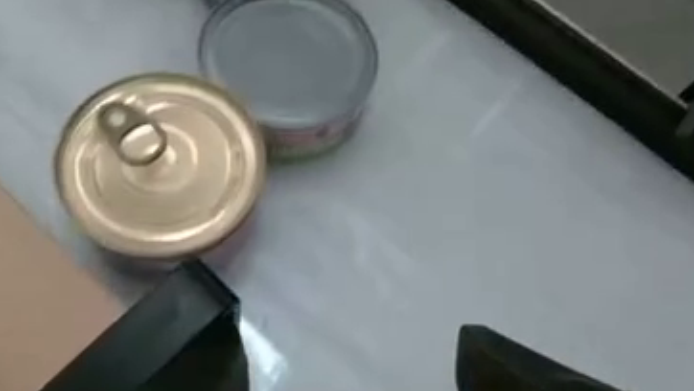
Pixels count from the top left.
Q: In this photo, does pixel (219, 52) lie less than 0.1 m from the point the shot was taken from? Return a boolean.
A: False
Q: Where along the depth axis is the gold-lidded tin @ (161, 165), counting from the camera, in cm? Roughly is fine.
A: ~24 cm.
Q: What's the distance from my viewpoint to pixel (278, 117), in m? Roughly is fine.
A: ~0.28 m.
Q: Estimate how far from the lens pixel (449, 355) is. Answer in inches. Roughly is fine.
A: ~11 in.
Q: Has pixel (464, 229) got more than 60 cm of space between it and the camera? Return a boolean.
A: False
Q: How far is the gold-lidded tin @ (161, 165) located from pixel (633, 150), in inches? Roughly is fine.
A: ~10 in.
